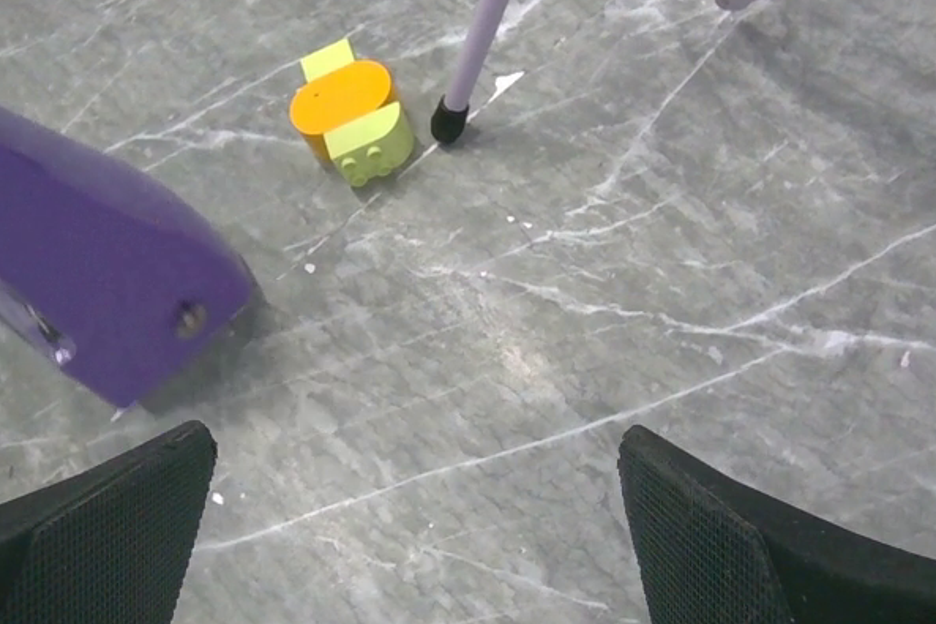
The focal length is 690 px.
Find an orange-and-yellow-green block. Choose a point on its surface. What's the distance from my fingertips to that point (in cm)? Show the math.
Where the fingertips would meet: pixel (412, 438), depth: about 14.9 cm
Orange-and-yellow-green block: pixel (349, 119), depth: about 39.3 cm
Ahead = object depth - fingertip depth = 39.3 - 14.9 = 24.4 cm
Right of the fingertips: about -4.5 cm
Down from the fingertips: about -15.2 cm
Total distance = sqrt(ahead^2 + right^2 + down^2) = sqrt(24.4^2 + (-4.5)^2 + (-15.2)^2) = 29.1 cm
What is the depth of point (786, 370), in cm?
33.2
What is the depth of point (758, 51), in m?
0.380
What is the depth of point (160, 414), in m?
0.407
